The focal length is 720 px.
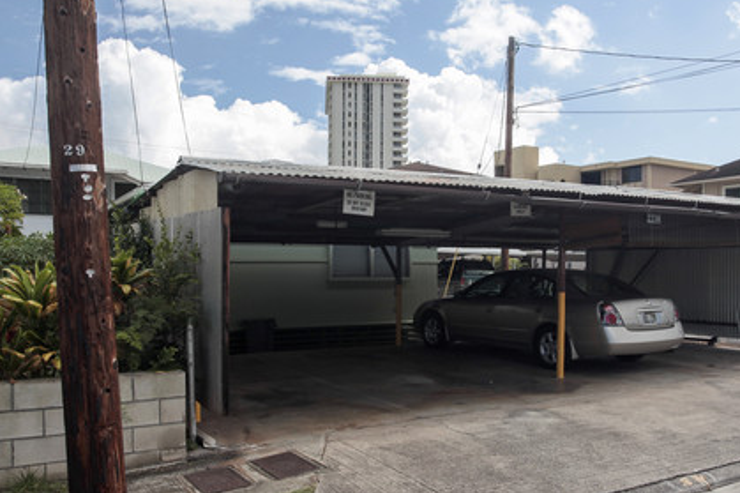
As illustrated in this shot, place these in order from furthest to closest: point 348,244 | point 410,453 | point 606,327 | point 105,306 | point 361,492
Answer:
1. point 348,244
2. point 606,327
3. point 410,453
4. point 361,492
5. point 105,306

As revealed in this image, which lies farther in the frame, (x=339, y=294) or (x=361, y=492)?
(x=339, y=294)

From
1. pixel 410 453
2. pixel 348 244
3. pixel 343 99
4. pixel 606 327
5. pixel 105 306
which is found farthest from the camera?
pixel 343 99

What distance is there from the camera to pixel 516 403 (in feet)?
26.1

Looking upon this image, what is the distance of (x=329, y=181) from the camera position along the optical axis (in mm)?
6763

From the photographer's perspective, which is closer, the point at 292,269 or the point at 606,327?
the point at 606,327

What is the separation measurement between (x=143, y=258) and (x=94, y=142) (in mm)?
5738

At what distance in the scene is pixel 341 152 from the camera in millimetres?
40130

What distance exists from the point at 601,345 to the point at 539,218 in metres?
2.24

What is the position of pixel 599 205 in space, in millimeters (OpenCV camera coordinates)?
(2878, -510, 8829)

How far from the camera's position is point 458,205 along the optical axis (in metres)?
9.55

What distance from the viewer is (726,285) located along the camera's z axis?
41.6 ft

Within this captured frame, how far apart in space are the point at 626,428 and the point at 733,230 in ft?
19.4

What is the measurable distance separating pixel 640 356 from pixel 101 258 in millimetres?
9142

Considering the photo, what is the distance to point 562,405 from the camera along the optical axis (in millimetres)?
7842

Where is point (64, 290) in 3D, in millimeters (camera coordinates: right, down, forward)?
(-1468, 210, 3535)

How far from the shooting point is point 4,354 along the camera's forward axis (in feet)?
18.1

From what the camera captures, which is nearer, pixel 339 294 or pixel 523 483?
pixel 523 483

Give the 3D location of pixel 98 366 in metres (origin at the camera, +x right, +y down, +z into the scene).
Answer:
(-1.32, 0.58, 3.57)

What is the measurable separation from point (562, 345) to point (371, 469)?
183 inches

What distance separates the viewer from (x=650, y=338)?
9786mm

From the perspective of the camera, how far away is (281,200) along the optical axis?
879 cm

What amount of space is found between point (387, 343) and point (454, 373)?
4.30 metres
